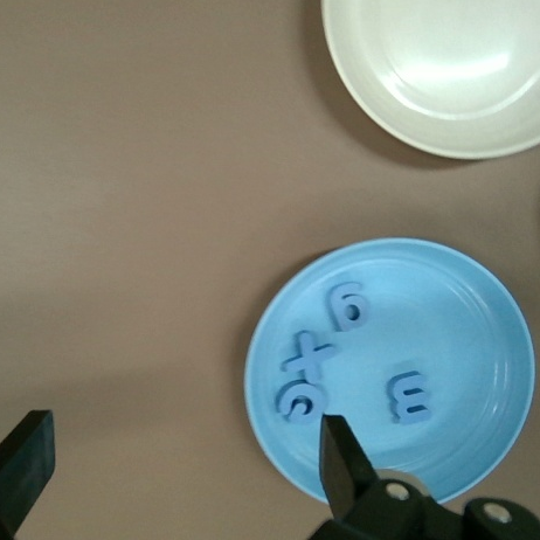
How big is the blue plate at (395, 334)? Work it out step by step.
Physical span: about 19.5 cm
Edges: (246, 368), (533, 371)
Span in the image = sqrt((533 - 246)^2 + (371 - 368)^2) = 287 px
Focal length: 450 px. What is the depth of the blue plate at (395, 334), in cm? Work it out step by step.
Distance = focal length * physical span / span in the image = 450 * 19.5 / 287 = 30.6 cm
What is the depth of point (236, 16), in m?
0.307
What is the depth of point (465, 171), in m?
0.317
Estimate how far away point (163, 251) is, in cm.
32.7
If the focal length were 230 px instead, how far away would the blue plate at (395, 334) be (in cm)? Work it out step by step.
Distance = focal length * physical span / span in the image = 230 * 19.5 / 287 = 15.6 cm
